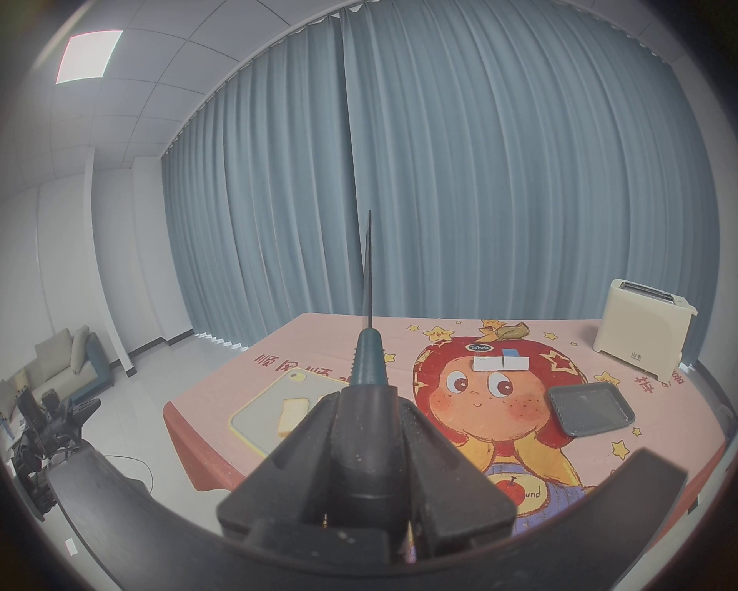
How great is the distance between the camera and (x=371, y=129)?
0.912 m

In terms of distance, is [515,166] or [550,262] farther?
[550,262]

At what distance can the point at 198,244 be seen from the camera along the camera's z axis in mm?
1816

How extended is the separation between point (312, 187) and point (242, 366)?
1081 mm

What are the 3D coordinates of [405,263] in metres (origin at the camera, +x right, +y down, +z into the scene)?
(0.203, -0.180, 1.093)

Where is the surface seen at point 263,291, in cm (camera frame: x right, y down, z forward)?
(-91.2, -3.8, 161.1)

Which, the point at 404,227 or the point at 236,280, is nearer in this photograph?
the point at 404,227

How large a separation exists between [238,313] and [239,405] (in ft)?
6.156

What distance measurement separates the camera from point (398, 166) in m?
0.932

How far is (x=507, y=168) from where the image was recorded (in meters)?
0.742

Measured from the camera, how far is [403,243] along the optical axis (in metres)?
1.060

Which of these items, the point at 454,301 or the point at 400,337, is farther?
the point at 454,301

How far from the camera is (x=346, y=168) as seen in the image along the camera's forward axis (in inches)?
40.44

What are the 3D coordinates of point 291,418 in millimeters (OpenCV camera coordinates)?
(-125, 199, 283)

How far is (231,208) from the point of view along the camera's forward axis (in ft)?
4.788

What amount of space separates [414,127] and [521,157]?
1.860 feet

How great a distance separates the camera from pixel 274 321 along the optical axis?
168.7cm

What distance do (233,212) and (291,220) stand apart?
707 millimetres

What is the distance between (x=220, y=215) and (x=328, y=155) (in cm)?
126.3

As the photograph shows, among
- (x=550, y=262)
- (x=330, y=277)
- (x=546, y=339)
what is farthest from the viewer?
(x=330, y=277)

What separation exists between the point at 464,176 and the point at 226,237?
194.4cm

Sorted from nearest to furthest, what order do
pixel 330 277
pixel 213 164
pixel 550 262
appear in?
pixel 550 262 < pixel 330 277 < pixel 213 164

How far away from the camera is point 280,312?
1.615 metres
